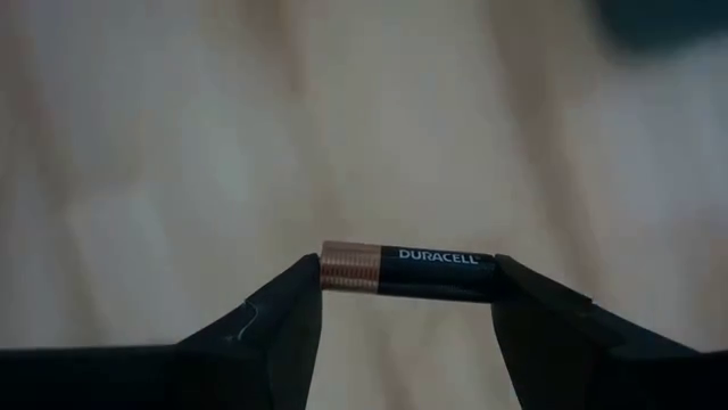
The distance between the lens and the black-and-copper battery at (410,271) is 3.8 inches.
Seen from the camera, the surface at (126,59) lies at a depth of 7.3 inches.
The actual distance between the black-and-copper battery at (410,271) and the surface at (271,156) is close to 4.9 inches.
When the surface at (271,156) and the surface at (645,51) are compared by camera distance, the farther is the surface at (645,51).
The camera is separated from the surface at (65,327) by 7.2 inches.
